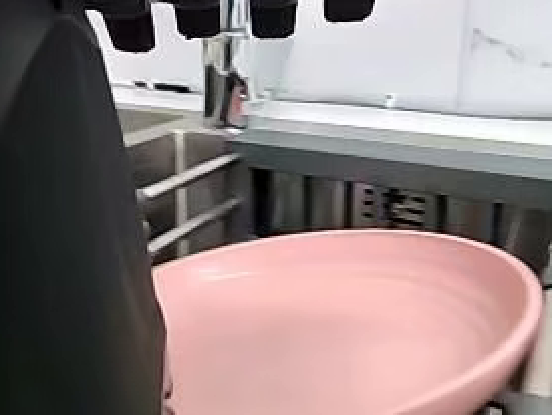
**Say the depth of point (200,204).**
About 15.6 in.

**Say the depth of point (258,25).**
About 5.5 in.

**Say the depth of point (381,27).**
About 19.2 in.

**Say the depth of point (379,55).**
About 19.5 in.

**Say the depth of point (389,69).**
About 19.5 in.

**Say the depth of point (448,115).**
About 19.1 in.

